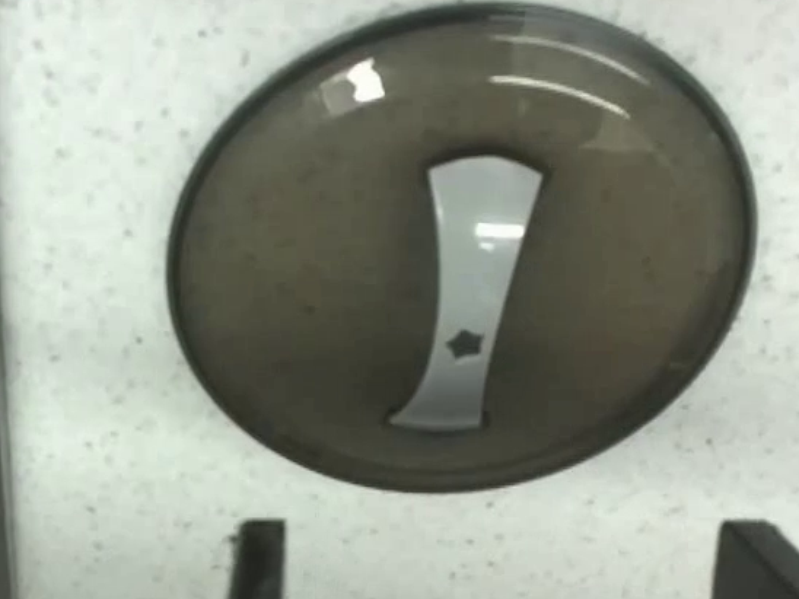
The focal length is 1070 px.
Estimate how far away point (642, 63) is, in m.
0.17
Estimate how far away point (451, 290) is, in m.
0.19
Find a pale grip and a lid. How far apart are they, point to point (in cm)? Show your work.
Pale grip: pixel (477, 254), depth ≈ 18.8 cm
Lid: pixel (322, 289), depth ≈ 20.0 cm
Difference in the image plane ≈ 2.7 cm
Depth difference = 20.0 − 18.8 = 1.2 cm
Total distance = √(difference in the image plane² + depth difference²) = √(2.7² + 1.2²) = 3.0 cm
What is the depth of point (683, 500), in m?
0.25
